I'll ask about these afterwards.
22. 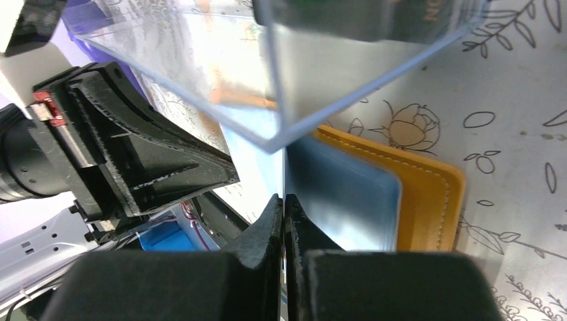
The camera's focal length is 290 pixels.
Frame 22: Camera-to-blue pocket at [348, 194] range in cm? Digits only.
13.2
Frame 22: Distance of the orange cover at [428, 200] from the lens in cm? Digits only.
10.2
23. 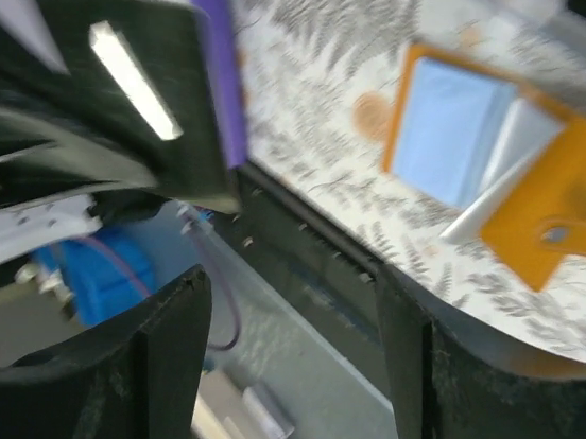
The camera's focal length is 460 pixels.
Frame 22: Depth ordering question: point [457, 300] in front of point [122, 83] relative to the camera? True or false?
true
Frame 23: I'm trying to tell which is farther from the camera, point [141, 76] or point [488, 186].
point [488, 186]
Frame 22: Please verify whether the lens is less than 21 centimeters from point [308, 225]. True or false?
true
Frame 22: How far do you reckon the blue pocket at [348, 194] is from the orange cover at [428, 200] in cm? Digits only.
3.7
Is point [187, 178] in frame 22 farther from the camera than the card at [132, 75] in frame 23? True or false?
true
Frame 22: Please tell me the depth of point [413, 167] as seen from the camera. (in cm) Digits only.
10.2
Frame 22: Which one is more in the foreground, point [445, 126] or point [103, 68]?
point [445, 126]
